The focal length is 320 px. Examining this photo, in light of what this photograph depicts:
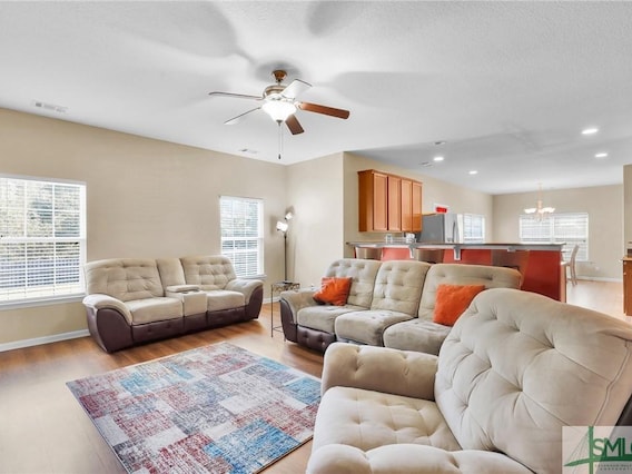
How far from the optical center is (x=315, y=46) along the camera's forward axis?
8.03ft

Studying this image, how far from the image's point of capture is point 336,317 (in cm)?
333

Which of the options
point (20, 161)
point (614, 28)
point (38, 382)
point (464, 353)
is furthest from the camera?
point (20, 161)

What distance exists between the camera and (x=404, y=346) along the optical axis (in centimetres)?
272

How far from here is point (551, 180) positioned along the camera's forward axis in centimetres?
822

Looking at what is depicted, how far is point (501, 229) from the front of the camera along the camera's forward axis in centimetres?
1077

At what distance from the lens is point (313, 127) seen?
4.27m

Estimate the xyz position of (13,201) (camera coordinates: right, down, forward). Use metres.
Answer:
(-3.50, -0.41, 3.80)

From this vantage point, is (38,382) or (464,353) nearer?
(464,353)

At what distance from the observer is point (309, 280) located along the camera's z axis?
6.06 meters

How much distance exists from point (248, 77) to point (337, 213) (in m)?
2.98

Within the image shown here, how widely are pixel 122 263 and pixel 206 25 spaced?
10.7ft

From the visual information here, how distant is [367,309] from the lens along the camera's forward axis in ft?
11.8

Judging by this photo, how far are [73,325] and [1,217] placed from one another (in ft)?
4.91

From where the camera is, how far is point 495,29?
2.24 meters

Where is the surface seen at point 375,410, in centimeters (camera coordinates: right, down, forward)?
(28, 80, 148)

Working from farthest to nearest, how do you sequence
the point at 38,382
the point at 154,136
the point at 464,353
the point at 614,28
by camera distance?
the point at 154,136, the point at 38,382, the point at 614,28, the point at 464,353

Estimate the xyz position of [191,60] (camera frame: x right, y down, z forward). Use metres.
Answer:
(-1.02, -1.45, 2.67)

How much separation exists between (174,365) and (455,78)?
12.7 feet

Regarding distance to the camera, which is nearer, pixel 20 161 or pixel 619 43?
pixel 619 43

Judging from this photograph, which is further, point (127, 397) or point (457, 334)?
point (127, 397)

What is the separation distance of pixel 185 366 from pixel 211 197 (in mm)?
3004

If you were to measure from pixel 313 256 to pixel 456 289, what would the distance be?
3.38 meters
